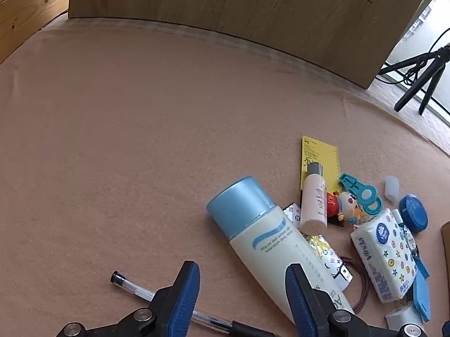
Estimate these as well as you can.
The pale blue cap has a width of 38 mm.
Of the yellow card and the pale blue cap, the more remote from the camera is the yellow card.
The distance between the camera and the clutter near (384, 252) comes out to 177 mm.
